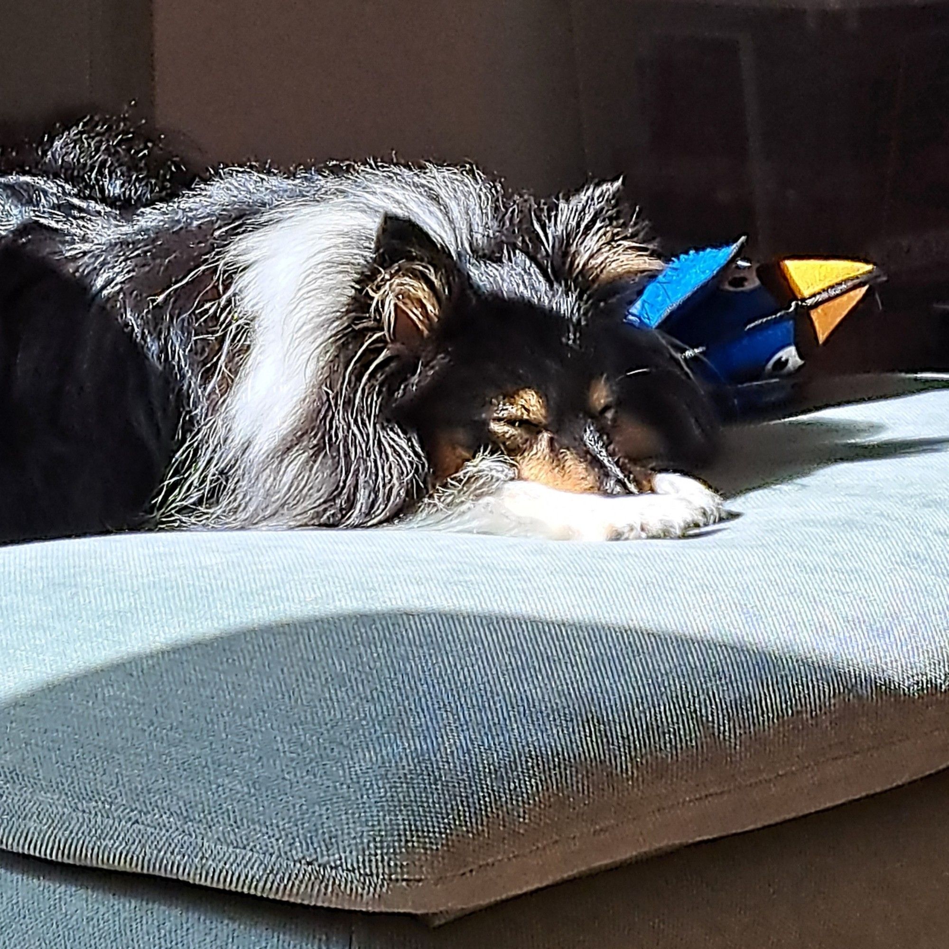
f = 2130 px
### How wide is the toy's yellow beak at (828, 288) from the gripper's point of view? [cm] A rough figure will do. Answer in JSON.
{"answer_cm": 5}

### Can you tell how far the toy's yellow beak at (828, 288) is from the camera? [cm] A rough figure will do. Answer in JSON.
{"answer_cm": 150}

